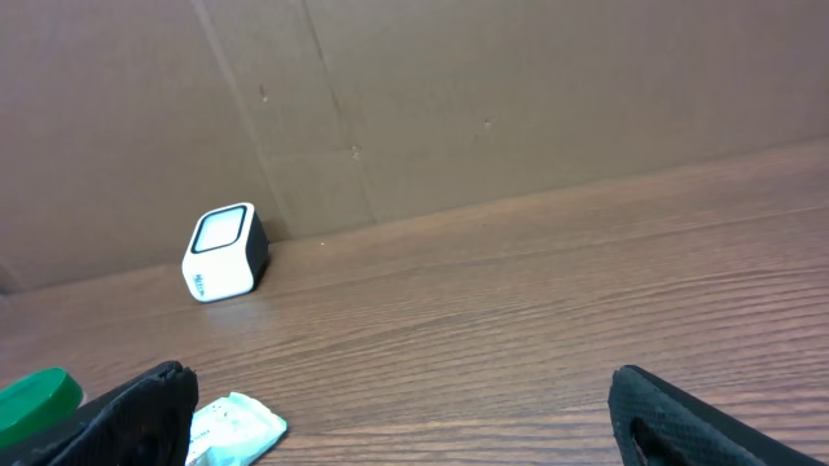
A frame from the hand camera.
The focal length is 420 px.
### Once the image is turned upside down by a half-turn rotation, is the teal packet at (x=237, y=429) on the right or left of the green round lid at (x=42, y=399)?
Left.

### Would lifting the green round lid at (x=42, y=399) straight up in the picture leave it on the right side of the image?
No.

